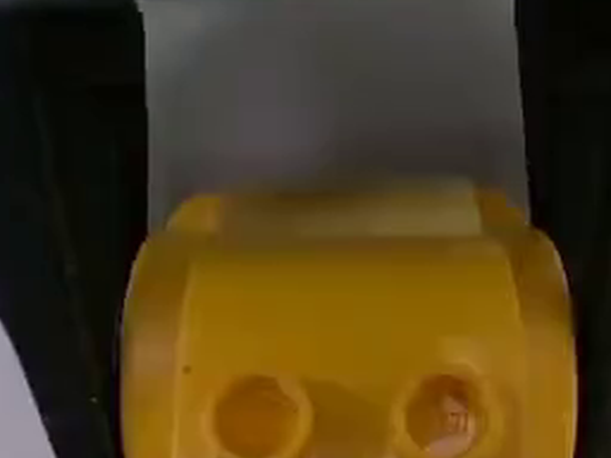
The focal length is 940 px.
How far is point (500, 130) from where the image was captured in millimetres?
156

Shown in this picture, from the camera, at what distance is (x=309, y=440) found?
8.0cm

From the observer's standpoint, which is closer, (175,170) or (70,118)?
(70,118)

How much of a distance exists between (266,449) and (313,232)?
2.5 cm

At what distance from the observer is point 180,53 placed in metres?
0.165

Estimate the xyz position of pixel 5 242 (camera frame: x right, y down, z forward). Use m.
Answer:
(-0.030, 0.001, 0.095)

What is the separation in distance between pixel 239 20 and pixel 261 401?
99 millimetres

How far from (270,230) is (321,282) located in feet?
0.047

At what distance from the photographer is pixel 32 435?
0.463 feet

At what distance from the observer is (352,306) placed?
86 millimetres

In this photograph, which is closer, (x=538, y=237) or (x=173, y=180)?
(x=538, y=237)

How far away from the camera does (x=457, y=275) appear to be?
87mm

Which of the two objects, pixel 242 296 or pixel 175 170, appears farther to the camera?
pixel 175 170

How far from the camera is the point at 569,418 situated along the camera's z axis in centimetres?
9.5

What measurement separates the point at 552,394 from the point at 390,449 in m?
0.022

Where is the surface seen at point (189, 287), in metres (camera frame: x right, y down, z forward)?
(-0.011, 0.005, 0.089)

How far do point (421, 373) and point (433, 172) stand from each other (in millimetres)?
76

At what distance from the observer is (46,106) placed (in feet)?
0.302

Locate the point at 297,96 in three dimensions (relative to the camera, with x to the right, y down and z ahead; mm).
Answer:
(-1, -23, 161)

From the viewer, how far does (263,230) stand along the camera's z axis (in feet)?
0.328

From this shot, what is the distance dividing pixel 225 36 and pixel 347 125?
2.8 cm
